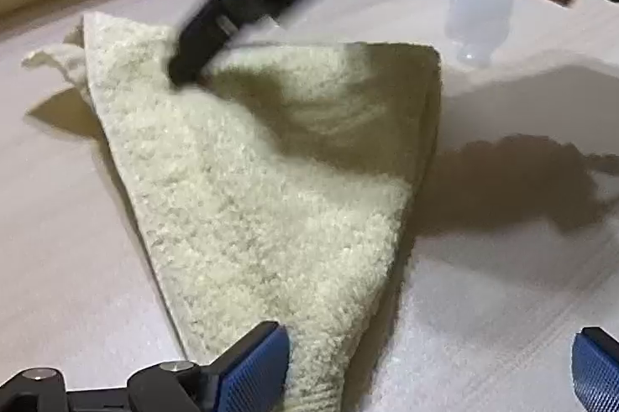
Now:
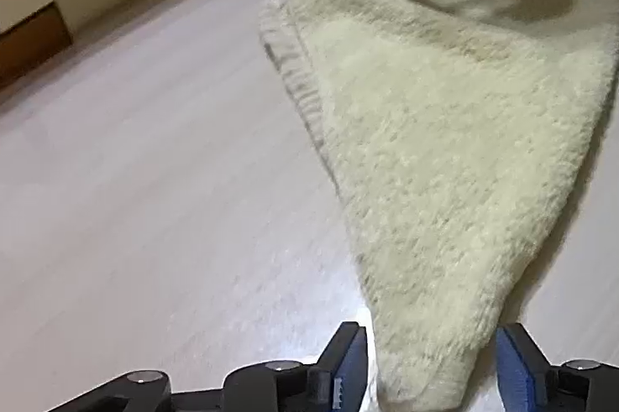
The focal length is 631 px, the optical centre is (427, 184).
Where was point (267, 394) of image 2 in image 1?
on the gripper
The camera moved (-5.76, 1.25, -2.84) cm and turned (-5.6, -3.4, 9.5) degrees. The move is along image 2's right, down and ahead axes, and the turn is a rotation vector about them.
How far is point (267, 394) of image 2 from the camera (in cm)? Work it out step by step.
Match in image 1: it moves with the camera, so can't triangulate
Depth by eye ≈ 9.7 cm
